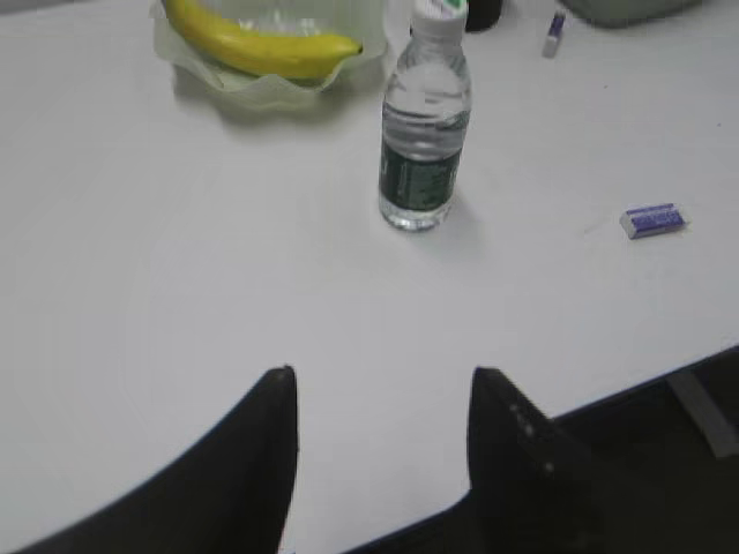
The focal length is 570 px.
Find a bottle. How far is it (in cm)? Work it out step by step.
Pixel: (425, 128)
Endpoints: (381, 113), (469, 117)
Size in pixels = √((469 − 381)² + (117 − 113)²) = 88 px
Physical size ≈ 5.7 cm
Depth = focal length × physical size / size in pixels = 570 × 5.7 / 88 = 36.9 cm
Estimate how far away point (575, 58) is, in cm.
58.2
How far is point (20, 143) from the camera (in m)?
0.491
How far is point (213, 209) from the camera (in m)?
0.455
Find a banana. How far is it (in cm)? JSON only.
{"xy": [260, 45], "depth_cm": 51.7}
